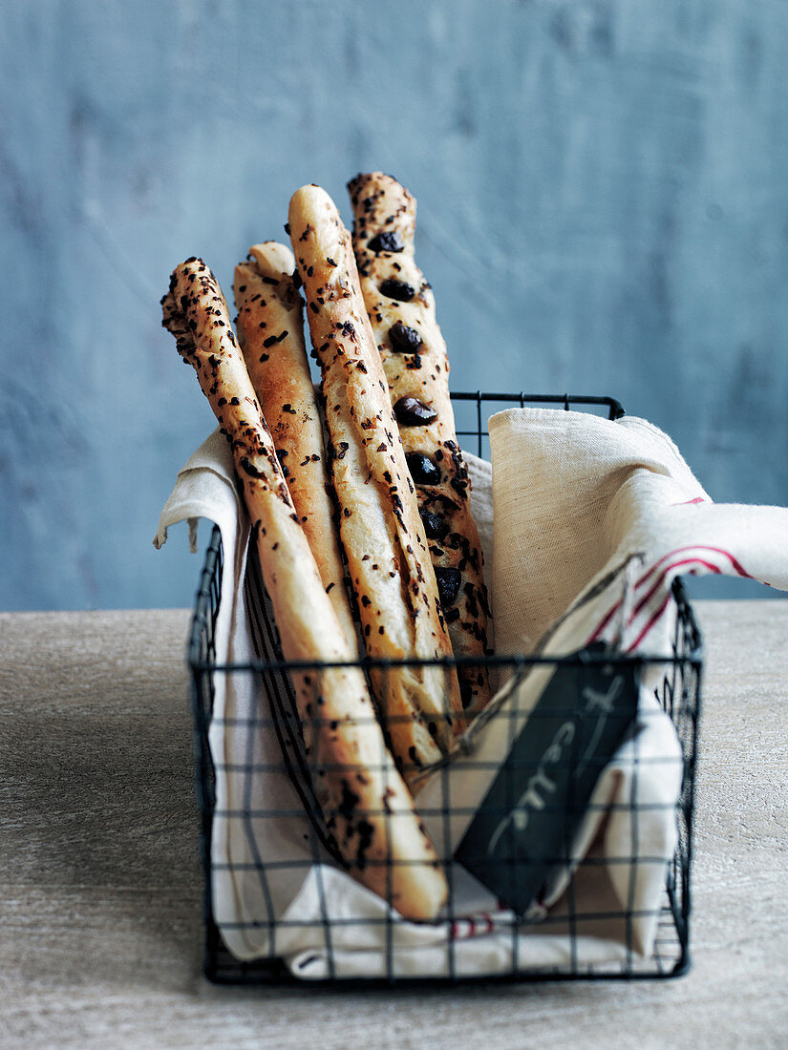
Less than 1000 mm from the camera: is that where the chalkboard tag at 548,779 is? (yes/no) Yes.
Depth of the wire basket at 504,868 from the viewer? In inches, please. About 24.1 in.
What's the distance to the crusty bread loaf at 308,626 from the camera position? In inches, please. About 26.0 in.
